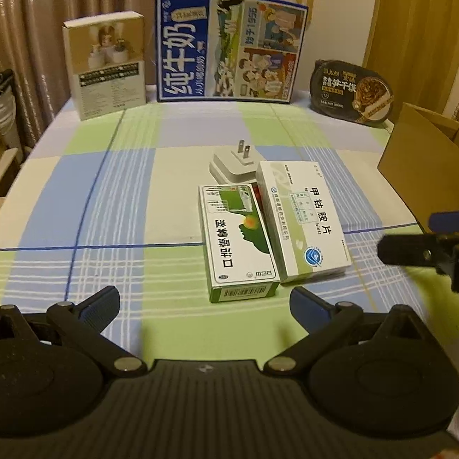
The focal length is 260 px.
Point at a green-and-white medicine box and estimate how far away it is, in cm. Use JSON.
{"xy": [242, 271], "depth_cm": 20.2}
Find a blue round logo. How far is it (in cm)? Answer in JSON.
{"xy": [313, 255], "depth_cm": 21.9}
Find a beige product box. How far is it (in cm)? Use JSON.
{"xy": [103, 45], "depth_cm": 33.5}
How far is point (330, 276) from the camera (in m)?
0.235
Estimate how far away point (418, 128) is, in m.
0.259
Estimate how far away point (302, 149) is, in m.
0.382
